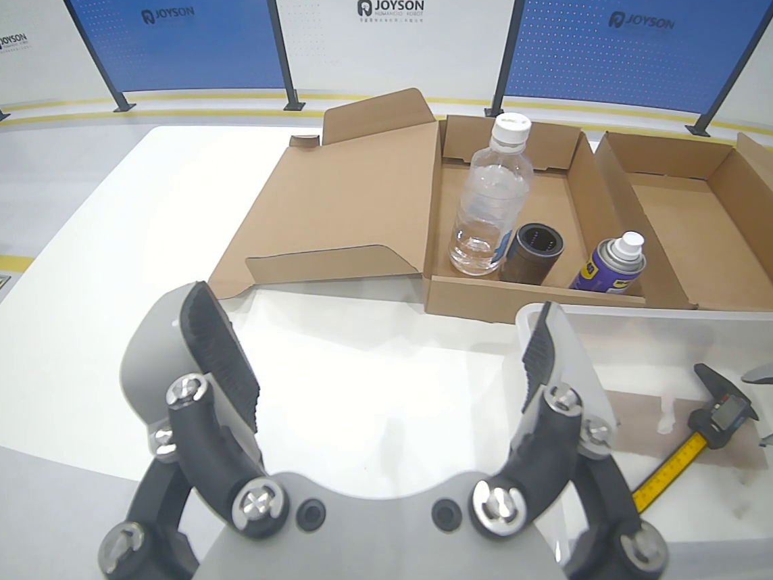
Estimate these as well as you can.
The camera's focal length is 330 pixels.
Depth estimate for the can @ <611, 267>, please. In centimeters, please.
28.8
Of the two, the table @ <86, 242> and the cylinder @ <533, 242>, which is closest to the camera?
cylinder
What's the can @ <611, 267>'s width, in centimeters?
4.5
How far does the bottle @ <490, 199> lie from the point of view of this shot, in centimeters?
30.5
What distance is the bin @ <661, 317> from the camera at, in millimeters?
257
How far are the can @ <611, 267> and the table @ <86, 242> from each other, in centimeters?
66.8
